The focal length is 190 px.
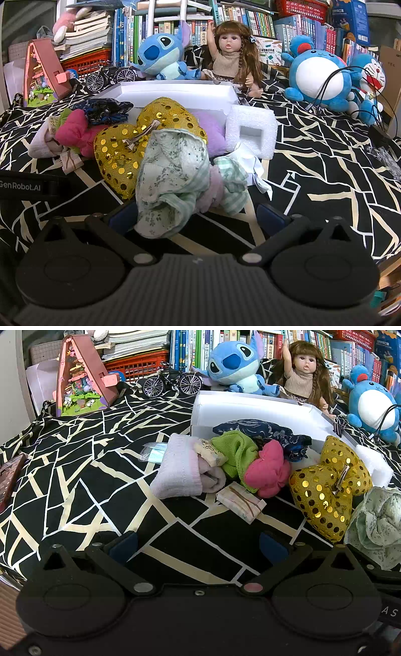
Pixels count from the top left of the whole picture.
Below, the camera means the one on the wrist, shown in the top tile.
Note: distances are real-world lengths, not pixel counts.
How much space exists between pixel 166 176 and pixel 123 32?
2.041 ft

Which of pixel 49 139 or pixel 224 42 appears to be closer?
pixel 49 139

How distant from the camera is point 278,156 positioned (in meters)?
0.225

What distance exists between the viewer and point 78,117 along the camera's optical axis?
0.169 meters

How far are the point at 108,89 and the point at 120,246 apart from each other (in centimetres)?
41.5

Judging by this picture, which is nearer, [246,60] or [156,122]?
[156,122]

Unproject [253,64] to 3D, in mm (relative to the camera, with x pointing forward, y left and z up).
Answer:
(452, -152, 263)

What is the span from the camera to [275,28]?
0.520 m

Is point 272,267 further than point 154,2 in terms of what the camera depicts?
No

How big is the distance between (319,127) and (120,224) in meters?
0.379

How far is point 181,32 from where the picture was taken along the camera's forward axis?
0.467 m

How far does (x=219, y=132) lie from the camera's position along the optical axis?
217mm

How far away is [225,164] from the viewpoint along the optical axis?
12.2 cm

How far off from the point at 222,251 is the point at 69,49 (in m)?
0.754

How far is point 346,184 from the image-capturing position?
0.573 feet

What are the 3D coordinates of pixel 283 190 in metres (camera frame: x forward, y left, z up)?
(0.171, -0.085, -0.031)

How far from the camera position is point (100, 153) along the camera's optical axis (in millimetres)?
161
